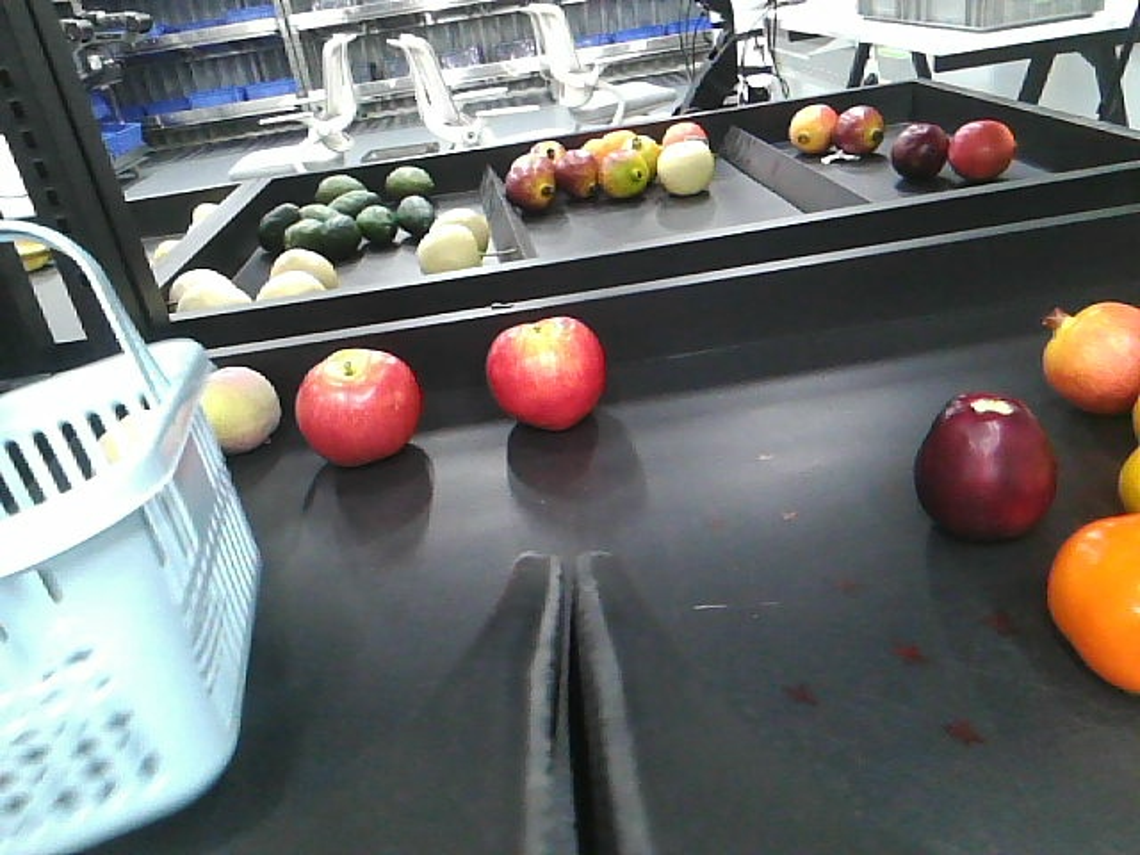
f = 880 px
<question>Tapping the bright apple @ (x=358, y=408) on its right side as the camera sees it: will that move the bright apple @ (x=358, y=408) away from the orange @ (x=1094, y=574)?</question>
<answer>yes</answer>
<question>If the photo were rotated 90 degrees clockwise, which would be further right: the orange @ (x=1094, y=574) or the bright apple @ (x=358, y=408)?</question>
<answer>the bright apple</answer>
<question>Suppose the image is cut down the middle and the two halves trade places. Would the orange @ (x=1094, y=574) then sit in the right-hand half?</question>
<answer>no</answer>
